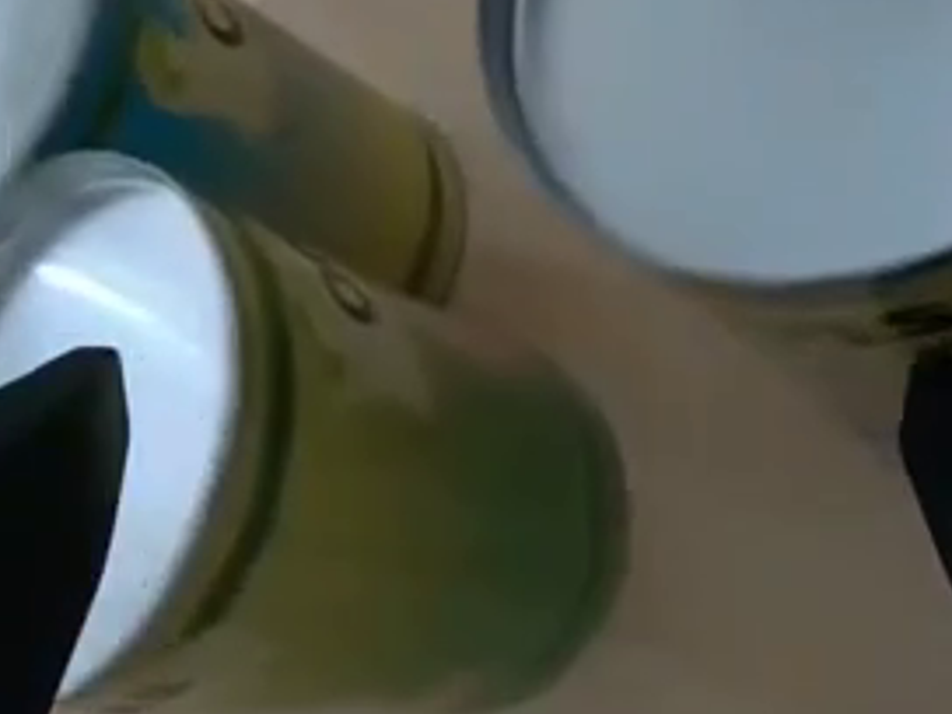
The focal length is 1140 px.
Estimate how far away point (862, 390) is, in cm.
18.0
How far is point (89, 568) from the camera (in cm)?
9.6
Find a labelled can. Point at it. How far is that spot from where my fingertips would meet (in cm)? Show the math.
Where the fingertips would meet: at (541, 419), depth ≈ 11.0 cm
Labelled can: at (369, 509), depth ≈ 13.9 cm
Ahead = object depth − fingertip depth = 13.9 − 11.0 = 2.9 cm
Right of the fingertips ≈ -1.8 cm
Down from the fingertips ≈ 1.6 cm
Total distance = √(ahead² + right² + down²) = √(2.9² + (-1.8)² + 1.6²) = 3.8 cm
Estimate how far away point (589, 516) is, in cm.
18.8
